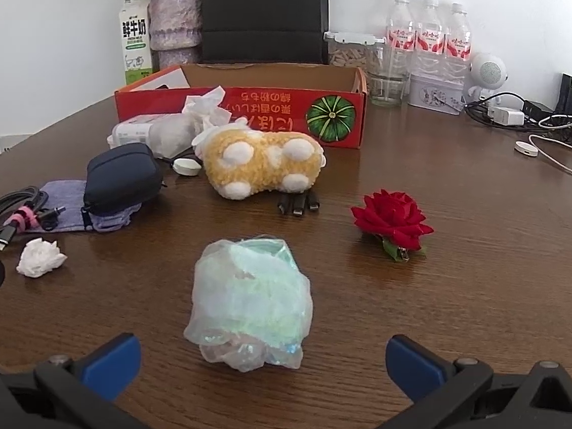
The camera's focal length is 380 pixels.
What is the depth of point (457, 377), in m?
0.076
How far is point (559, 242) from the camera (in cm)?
27.8
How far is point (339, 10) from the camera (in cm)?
69.4
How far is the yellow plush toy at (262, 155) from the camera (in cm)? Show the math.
Real size ≈ 10.5 cm
Opposite edges: (202, 163), (322, 149)
Size in pixels = √((322 - 202)² + (163 - 149)²) = 121 px
Distance = focal length · real size / size in pixels = 380 · 10.5 / 121 = 33.0 cm
